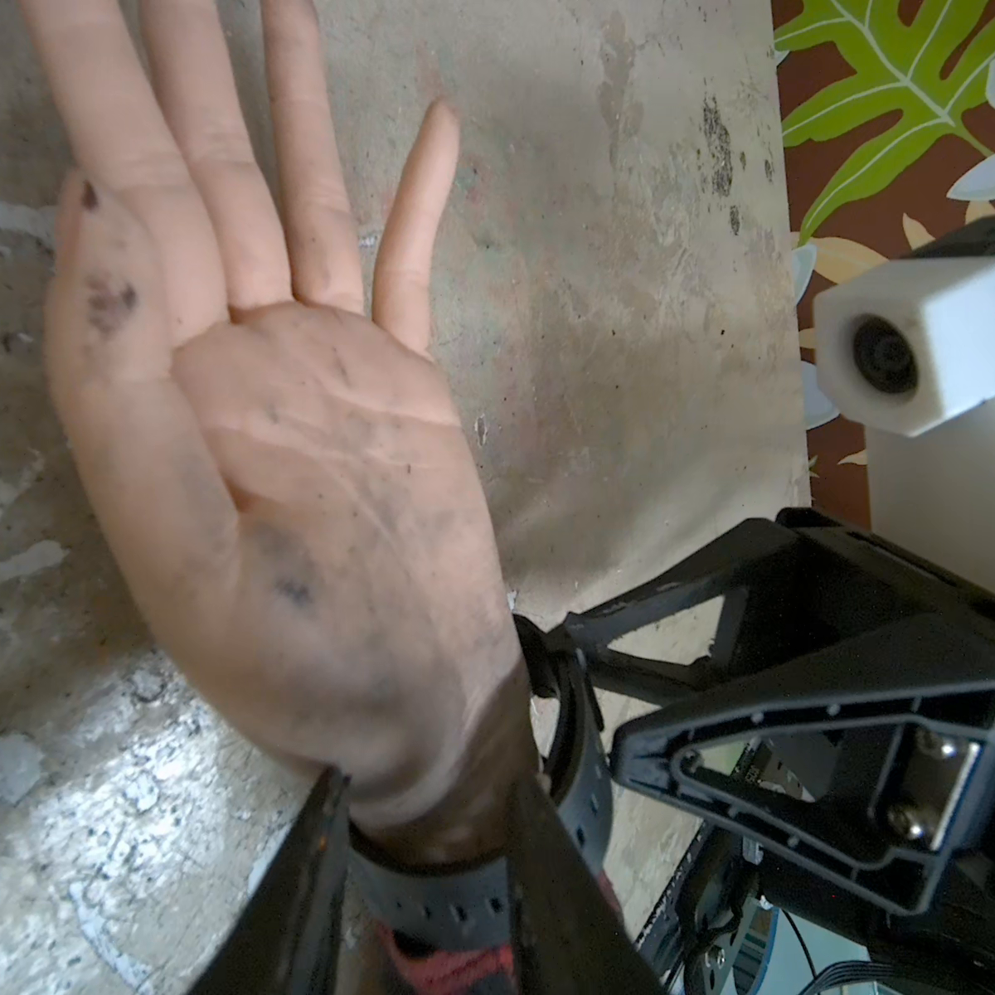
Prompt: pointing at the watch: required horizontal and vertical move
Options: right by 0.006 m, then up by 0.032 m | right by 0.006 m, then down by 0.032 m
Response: right by 0.006 m, then down by 0.032 m

